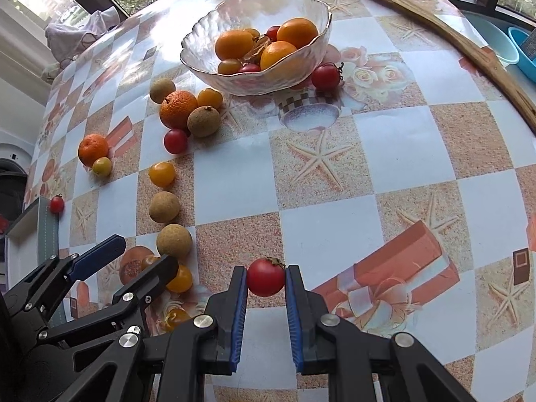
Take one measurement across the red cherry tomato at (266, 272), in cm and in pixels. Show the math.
Physical size ≈ 2.0 cm
Edges: (266, 257), (266, 297)
Apparent size = 297 - 257 = 40 px
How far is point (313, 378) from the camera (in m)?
0.136
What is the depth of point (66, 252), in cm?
23.4
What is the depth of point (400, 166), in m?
0.149
